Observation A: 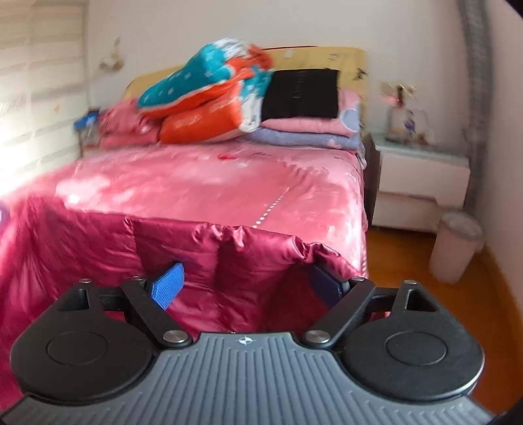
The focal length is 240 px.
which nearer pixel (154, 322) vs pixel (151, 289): pixel (154, 322)
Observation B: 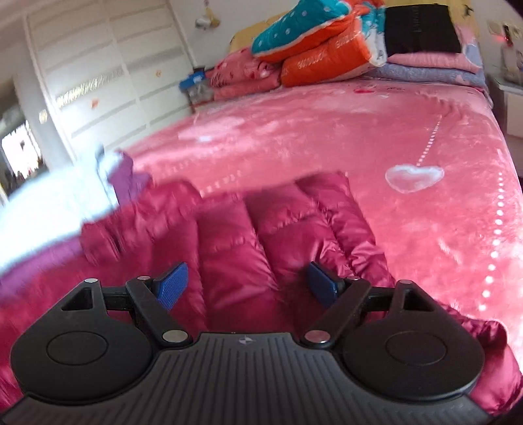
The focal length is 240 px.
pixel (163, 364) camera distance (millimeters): 47
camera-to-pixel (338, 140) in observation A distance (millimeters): 1042
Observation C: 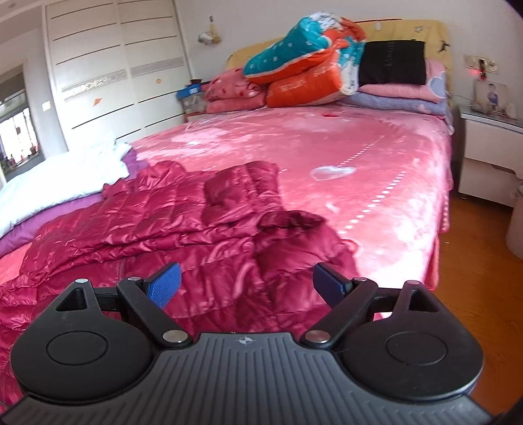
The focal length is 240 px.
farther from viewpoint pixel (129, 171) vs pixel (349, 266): pixel (129, 171)
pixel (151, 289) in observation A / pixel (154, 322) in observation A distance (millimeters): 35
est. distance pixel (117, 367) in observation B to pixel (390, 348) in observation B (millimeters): 68
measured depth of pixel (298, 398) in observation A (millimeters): 40
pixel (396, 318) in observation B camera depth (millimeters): 64
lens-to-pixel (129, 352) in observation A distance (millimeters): 49
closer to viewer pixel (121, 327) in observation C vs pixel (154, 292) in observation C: pixel (121, 327) in observation C
